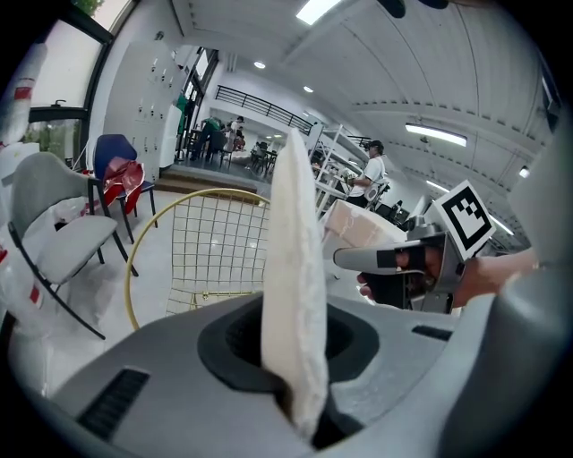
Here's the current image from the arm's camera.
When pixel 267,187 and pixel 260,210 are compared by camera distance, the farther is pixel 267,187.
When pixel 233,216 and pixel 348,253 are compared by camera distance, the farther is pixel 233,216.
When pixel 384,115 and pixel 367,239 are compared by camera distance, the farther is pixel 384,115.
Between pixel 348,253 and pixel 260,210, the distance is 219 cm.
